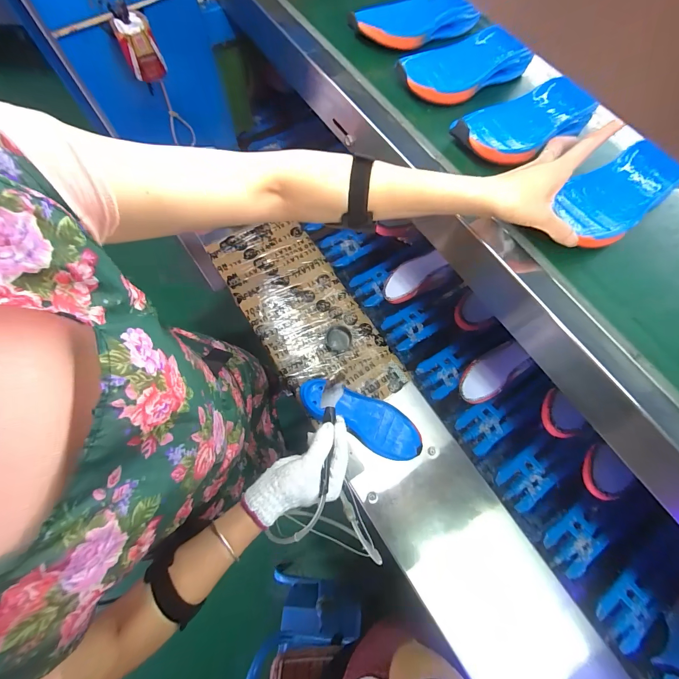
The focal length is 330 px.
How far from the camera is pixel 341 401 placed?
0.67 metres

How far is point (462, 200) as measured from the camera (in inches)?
13.66

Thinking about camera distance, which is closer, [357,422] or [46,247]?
[46,247]

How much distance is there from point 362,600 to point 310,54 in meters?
1.41

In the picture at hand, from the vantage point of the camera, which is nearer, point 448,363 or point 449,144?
point 449,144

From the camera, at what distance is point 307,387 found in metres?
0.68

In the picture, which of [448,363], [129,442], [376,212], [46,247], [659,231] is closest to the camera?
[46,247]

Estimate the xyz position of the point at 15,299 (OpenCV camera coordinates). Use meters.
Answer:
(-0.180, -0.022, 0.180)

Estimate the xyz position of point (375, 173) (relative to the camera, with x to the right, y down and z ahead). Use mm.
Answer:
(38, -174, 341)

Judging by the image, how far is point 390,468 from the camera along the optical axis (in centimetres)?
80.9

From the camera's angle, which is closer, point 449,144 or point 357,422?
point 449,144

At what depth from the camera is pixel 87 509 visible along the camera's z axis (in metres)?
0.21

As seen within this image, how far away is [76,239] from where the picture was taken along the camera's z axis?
20.5 centimetres

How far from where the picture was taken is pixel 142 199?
10.81 inches

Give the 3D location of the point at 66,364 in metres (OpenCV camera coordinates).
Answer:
(-0.178, 0.016, 0.213)

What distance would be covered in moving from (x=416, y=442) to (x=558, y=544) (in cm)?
35.1

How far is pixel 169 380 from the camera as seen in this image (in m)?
0.26

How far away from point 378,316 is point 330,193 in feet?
2.31

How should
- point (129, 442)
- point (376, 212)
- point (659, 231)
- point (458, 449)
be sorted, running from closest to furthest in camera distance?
point (129, 442), point (376, 212), point (659, 231), point (458, 449)

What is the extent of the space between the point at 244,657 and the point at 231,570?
316 millimetres

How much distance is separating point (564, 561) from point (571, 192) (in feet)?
2.22

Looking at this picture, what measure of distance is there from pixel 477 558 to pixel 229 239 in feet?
4.14

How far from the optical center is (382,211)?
1.209 feet
